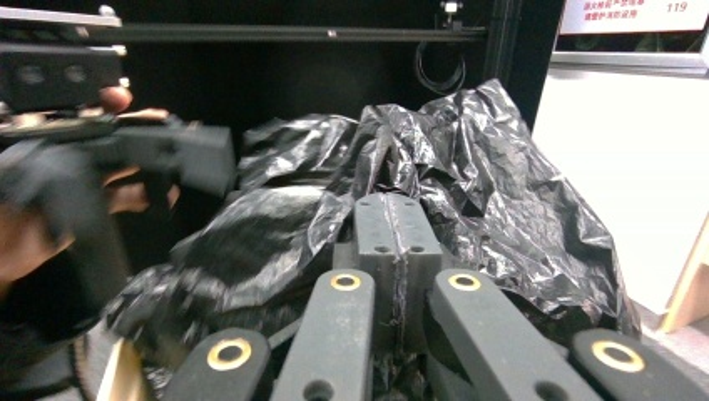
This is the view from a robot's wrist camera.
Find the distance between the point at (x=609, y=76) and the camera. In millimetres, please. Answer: Somewhere near 1405 mm.
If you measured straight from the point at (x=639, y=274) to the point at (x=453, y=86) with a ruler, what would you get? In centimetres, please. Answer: Roughly 107.2 cm.
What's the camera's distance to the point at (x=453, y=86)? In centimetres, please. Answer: 162.2 cm.
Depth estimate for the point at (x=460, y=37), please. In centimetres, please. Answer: Somewhere near 146.4 cm.
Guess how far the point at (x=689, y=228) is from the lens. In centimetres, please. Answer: The point at (x=689, y=228) sits about 124.3 cm away.
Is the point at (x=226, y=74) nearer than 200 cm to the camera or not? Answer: yes
